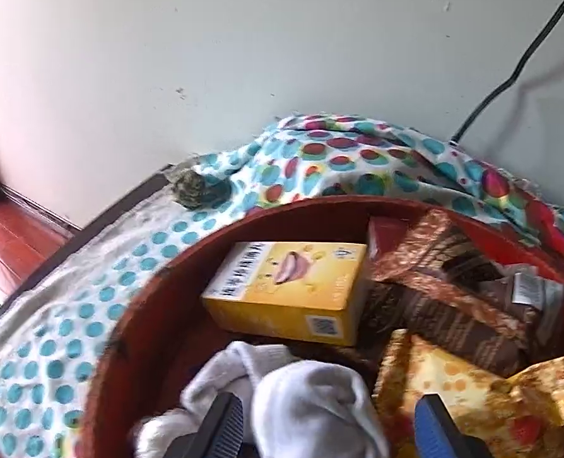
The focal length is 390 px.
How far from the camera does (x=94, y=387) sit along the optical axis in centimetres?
16.1

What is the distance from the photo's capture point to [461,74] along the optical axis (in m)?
0.36

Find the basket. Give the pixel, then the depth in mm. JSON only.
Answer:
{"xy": [125, 327], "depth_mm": 188}

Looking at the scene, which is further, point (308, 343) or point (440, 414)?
point (308, 343)

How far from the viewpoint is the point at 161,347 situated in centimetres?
21.1

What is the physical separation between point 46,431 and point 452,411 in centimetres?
37.7

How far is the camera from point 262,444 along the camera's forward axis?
13.9 centimetres

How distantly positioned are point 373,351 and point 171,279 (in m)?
0.12

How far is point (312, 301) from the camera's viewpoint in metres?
0.19

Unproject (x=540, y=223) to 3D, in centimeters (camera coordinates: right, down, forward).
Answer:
(23.7, -1.5, 30.2)

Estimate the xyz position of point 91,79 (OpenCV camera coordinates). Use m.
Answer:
(-0.391, -0.318, 0.687)

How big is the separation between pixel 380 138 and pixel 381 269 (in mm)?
197

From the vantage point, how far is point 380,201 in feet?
0.91

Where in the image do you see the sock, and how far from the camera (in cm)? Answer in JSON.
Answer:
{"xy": [318, 438], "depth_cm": 13.2}

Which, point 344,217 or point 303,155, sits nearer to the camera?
point 344,217

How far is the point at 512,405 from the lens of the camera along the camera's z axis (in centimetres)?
13.3

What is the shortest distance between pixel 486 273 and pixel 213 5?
1.583ft

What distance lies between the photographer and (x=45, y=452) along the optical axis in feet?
0.93

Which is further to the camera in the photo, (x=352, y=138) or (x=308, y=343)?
(x=352, y=138)
